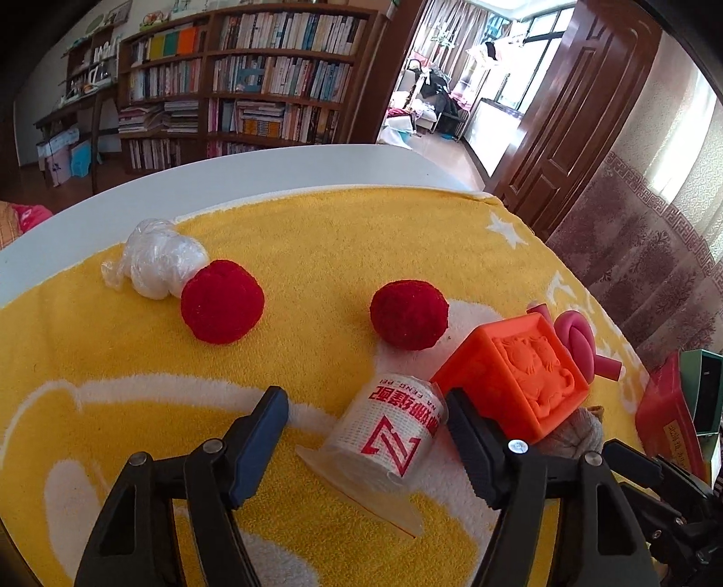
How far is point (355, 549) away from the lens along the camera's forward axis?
0.085 metres

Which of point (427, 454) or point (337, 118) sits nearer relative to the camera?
point (427, 454)

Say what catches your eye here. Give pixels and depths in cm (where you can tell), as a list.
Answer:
- white bandage roll (389,438): 8.6 cm
- orange cube (520,375): 9.7 cm
- yellow towel (280,253): 17.7 cm
- crumpled clear plastic wrap (156,262)

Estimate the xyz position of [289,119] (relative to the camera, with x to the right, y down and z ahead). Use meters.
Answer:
(-0.380, -0.981, 1.085)

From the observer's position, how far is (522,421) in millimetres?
87

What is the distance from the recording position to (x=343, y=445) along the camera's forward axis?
0.087m

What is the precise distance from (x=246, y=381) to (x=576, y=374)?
0.160 meters

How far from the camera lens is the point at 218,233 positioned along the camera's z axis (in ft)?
0.575

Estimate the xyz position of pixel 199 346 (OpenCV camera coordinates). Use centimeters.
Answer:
(-8.6, 1.5, 12.5)

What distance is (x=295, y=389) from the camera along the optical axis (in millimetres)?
125

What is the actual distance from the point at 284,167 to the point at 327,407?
10.68 inches

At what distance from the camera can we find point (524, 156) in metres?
1.062

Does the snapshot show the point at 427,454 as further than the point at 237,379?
No

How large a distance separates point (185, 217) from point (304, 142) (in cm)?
129.7

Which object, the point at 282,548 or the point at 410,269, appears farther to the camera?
the point at 410,269

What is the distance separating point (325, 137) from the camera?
45.31 inches

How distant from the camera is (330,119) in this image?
42.22 inches

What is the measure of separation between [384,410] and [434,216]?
0.721 ft
